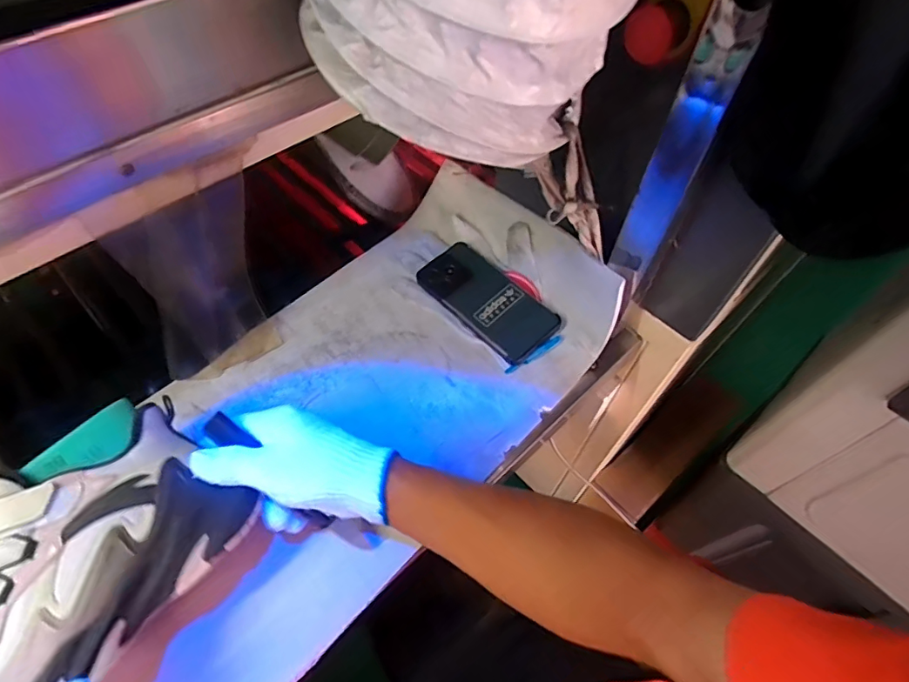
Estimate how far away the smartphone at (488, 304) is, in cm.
59.7
